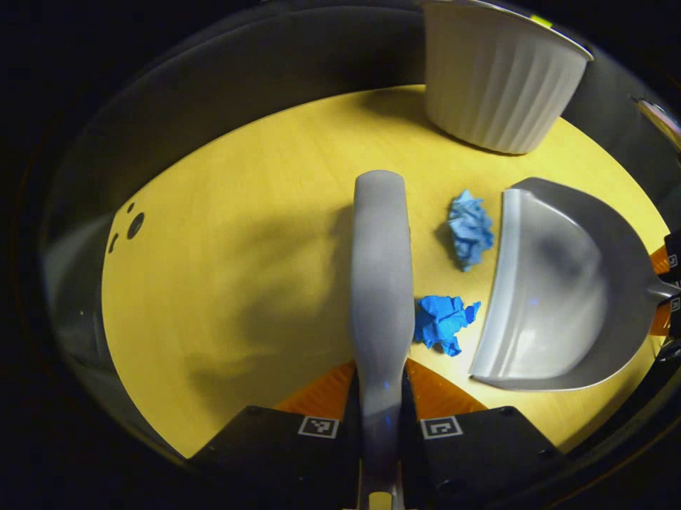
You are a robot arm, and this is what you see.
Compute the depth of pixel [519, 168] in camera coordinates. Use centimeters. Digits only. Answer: 21.0
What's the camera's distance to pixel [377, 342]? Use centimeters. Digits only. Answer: 10.7
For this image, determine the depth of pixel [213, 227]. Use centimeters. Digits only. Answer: 24.2
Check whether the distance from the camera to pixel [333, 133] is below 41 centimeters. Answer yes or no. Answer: Yes
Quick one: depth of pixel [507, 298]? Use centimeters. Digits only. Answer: 15.1
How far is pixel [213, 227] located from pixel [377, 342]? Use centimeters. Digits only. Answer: 23.6
